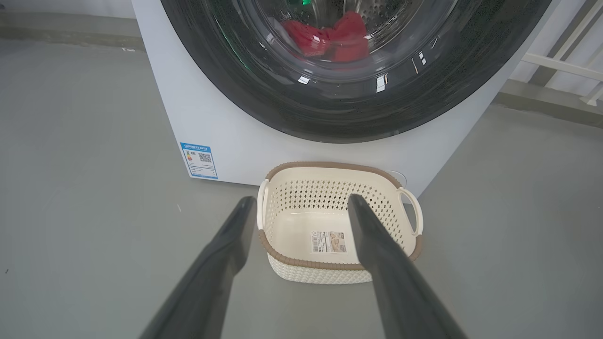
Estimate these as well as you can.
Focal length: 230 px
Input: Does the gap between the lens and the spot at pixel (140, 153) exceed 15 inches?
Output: yes
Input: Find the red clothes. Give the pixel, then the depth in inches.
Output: (330, 39), 16 inches
